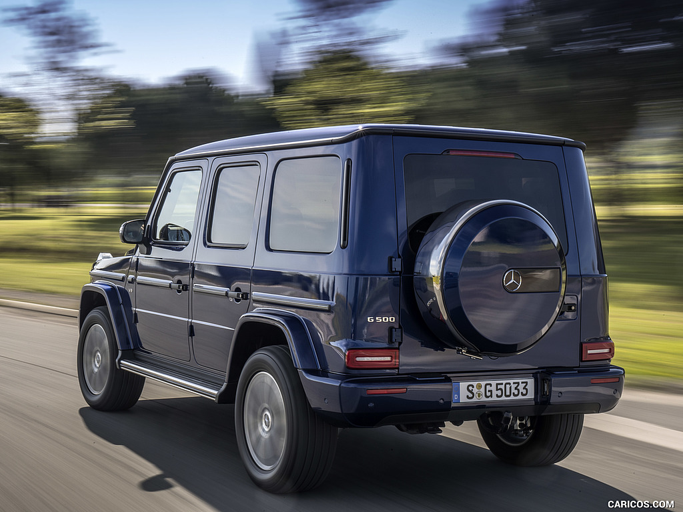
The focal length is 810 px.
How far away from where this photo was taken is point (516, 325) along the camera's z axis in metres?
4.02

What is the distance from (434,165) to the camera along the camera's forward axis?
4.28 metres

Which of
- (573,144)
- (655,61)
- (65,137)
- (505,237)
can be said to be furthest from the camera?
(65,137)

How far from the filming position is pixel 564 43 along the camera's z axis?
18438 mm

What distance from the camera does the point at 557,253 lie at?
13.5 feet

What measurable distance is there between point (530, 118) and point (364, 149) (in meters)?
15.8

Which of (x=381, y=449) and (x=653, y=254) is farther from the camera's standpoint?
(x=653, y=254)

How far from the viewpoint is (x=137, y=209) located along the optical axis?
3797cm

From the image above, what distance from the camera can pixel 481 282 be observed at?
3.93 m

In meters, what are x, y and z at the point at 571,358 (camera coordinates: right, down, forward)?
(1.27, 0.56, 4.44)

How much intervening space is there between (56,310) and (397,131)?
1024 cm

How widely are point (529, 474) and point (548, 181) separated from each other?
5.71 feet

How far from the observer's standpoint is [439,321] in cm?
396

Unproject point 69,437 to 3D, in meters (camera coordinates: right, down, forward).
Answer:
(-1.83, 1.22, 5.42)

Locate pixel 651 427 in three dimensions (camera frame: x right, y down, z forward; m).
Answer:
(2.21, 1.22, 5.72)

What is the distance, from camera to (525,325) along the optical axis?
405 cm

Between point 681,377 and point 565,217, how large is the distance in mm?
3789

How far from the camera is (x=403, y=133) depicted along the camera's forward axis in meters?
4.21

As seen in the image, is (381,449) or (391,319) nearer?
(391,319)

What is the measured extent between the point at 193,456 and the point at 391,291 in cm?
188

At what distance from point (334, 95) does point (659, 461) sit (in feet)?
54.0

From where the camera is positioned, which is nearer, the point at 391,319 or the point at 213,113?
the point at 391,319

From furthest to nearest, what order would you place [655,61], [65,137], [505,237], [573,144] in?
[65,137] > [655,61] > [573,144] > [505,237]
